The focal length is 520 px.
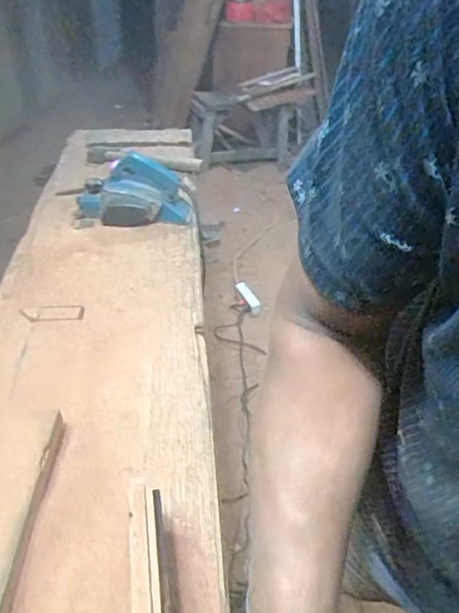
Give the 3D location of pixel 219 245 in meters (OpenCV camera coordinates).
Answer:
(-0.054, -0.316, 2.680)

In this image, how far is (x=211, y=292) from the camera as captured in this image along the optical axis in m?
2.170

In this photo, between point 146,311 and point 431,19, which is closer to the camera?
point 431,19

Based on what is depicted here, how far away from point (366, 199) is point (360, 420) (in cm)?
15.1

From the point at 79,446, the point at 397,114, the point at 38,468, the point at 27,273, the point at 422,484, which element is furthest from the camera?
the point at 27,273

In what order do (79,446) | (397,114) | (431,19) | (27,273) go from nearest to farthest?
(431,19) < (397,114) < (79,446) < (27,273)

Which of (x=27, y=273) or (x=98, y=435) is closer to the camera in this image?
(x=98, y=435)

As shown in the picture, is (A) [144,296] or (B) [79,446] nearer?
(B) [79,446]

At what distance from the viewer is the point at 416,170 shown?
222mm

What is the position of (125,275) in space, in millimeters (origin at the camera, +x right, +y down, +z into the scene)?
(-219, -65, 1075)

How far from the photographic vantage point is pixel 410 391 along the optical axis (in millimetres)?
377

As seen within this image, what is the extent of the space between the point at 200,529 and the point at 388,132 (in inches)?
22.66

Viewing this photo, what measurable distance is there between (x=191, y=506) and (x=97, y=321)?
41.4cm

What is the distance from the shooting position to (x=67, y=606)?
0.564 meters

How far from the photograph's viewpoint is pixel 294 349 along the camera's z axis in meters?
0.339

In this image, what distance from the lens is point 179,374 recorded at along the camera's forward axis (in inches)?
34.75

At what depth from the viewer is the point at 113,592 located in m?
0.586

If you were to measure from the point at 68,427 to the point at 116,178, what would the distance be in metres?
0.661

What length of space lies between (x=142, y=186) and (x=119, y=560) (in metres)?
0.836

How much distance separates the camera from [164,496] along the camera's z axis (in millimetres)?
697

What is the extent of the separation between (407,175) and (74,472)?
2.008 feet

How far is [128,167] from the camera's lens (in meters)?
1.196

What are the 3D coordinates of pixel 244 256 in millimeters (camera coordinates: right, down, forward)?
(76, -267, 2722)
